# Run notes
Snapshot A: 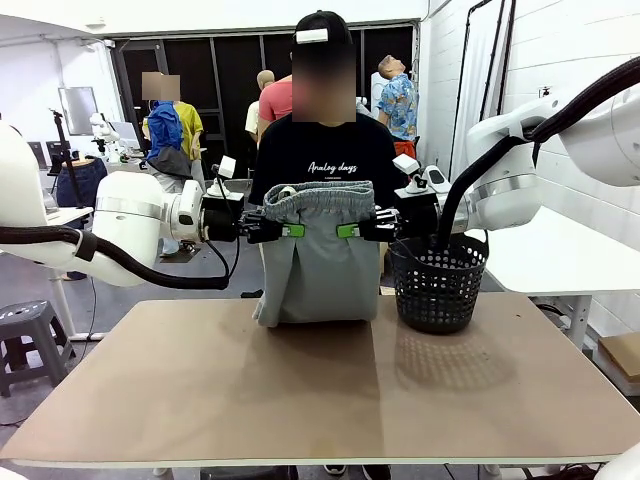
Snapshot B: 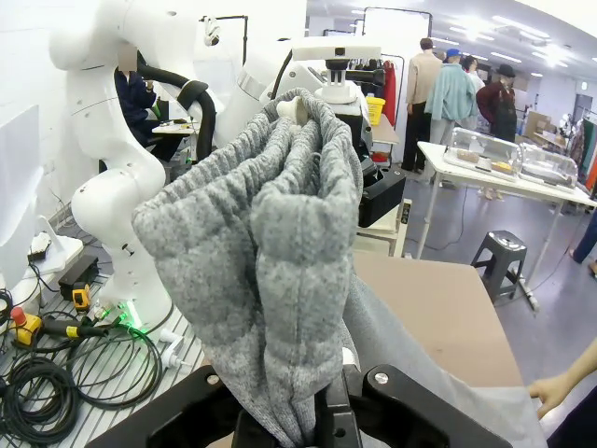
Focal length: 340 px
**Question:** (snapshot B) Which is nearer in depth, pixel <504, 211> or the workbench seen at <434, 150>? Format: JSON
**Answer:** {"answer": "workbench seen at <434, 150>"}

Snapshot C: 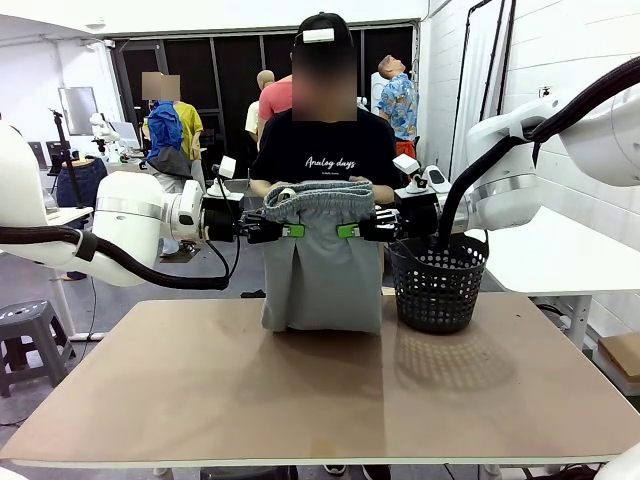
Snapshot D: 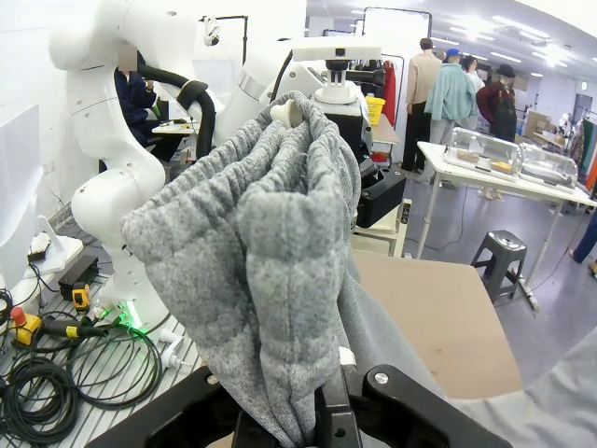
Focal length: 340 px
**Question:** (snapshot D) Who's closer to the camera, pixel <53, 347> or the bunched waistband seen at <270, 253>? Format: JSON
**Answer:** {"answer": "bunched waistband seen at <270, 253>"}

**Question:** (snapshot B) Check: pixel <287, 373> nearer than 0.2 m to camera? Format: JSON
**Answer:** {"answer": true}

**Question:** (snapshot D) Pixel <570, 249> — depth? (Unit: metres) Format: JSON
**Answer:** {"answer_m": 2.65}

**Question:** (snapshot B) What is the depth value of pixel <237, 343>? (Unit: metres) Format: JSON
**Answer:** {"answer_m": 0.08}

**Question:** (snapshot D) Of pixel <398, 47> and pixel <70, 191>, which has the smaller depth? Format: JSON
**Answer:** {"answer": "pixel <70, 191>"}

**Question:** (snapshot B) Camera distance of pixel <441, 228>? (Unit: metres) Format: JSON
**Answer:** {"answer_m": 2.91}

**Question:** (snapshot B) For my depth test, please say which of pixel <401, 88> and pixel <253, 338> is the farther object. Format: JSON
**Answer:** {"answer": "pixel <401, 88>"}

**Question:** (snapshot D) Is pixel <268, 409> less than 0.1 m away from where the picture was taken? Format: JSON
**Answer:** {"answer": true}

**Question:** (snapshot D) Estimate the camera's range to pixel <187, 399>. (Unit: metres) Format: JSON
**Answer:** {"answer_m": 0.08}

